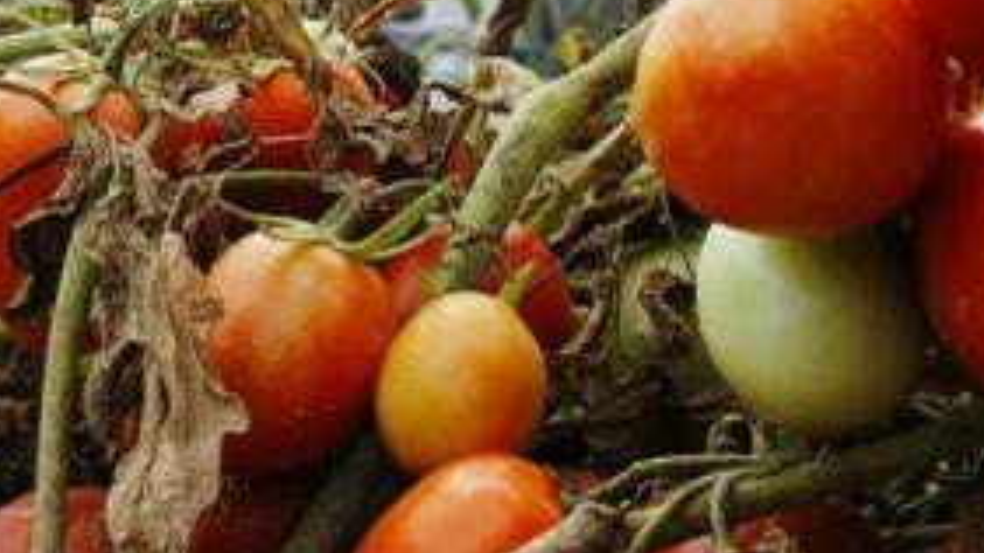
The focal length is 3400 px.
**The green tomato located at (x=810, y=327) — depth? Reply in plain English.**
The estimated depth of the green tomato located at (x=810, y=327) from the camera is 0.661 m.

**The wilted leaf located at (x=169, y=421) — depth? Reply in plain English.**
The estimated depth of the wilted leaf located at (x=169, y=421) from the camera is 0.692 m.

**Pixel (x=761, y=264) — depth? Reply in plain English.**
The estimated depth of pixel (x=761, y=264) from the camera is 0.673 m.

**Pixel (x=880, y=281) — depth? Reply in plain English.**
The estimated depth of pixel (x=880, y=281) from the camera is 0.668 m.

